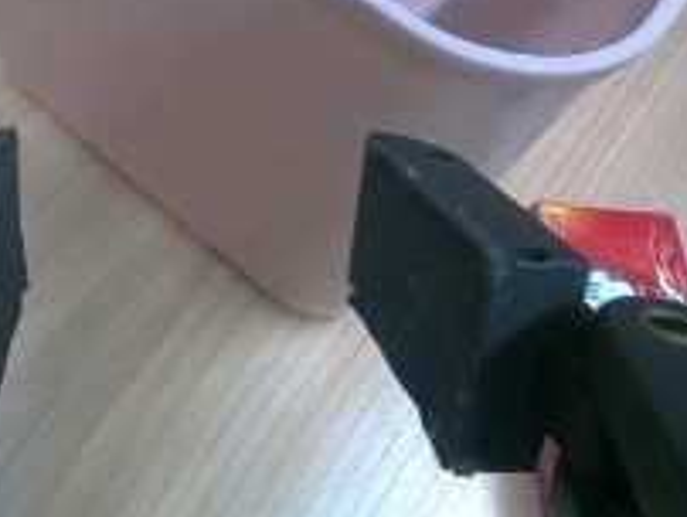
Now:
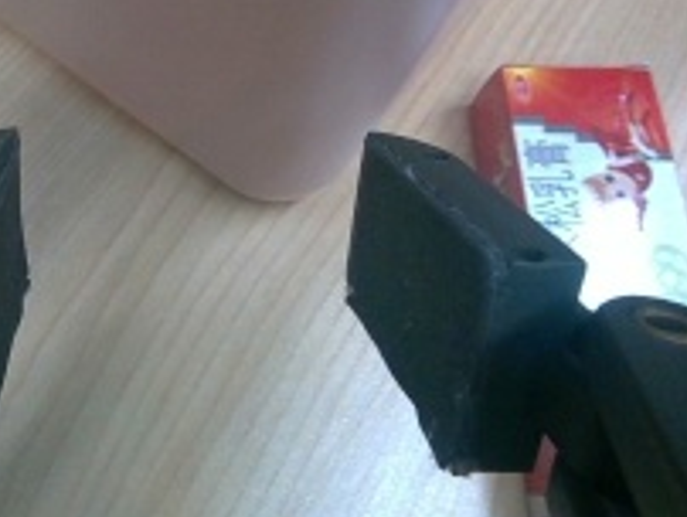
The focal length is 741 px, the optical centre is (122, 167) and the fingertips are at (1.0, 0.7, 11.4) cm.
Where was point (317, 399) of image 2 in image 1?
[354, 514]
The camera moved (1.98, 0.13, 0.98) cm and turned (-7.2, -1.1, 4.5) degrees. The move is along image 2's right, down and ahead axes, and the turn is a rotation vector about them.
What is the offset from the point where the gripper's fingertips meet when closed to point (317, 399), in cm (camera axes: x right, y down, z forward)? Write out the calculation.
In image 1: (354, 514)
Lens distortion: small
Without the rotation = (354, 514) rotated by (7.2, 1.1, -4.5) degrees = (380, 389)
Parallax in x = 380 - 317 = 63 px
Pixels from centre = 380 - 122 = 258 px
Depth = (focal length · move right - pixels from centre · move ahead) / parallax = (741 · 1.98 - 258 · 0.98) / 63 = (1467.18 - 252.84) / 63 = 1214.34 / 63 = 19.3 cm
Right of the camera = (x - centre x) · depth / focal length = (317 - 122) · 19.3 / 741 = 5.1 cm
Down from the camera = (y - centre y) · depth / focal length = (399 - 167) · 19.3 / 741 = 6.0 cm
From the fingertips = (right, down, depth) - fingertips = (5.1, 6.0, 19.3) - (1.0, 0.7, 11.4) = (4.1, 5.3, 7.9) cm
Would the fingertips close on that exact spot? no
